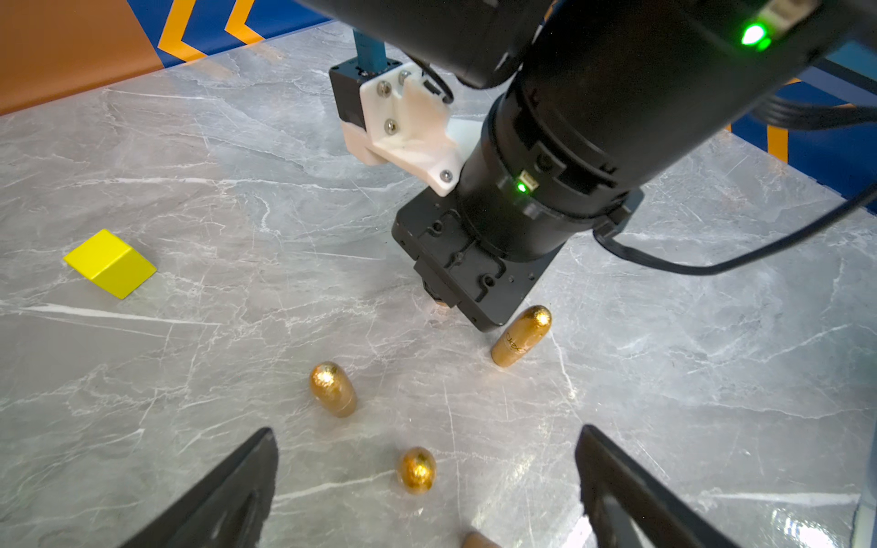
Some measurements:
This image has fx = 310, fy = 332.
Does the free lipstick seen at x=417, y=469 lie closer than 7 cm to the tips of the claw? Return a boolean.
True

